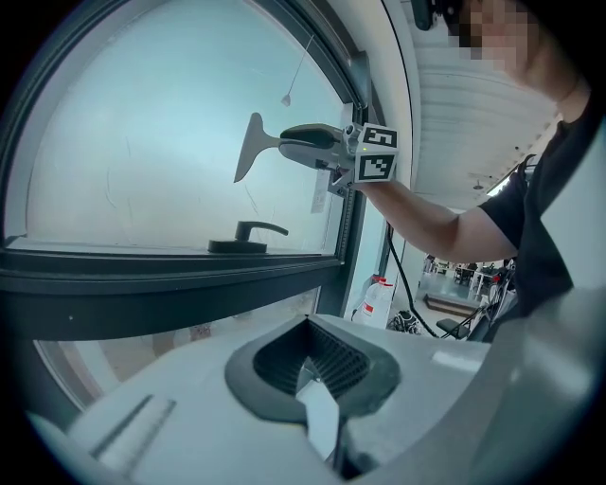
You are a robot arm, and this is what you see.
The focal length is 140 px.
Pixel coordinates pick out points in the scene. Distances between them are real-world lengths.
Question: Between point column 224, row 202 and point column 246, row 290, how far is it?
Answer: 169 millimetres.

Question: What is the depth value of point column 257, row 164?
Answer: 283 millimetres.

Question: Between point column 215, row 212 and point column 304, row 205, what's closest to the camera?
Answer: Point column 215, row 212.

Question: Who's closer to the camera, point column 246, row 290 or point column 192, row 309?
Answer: Point column 192, row 309.

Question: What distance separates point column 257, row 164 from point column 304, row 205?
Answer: 198 millimetres.

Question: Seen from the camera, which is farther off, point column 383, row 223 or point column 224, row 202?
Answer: Point column 383, row 223.

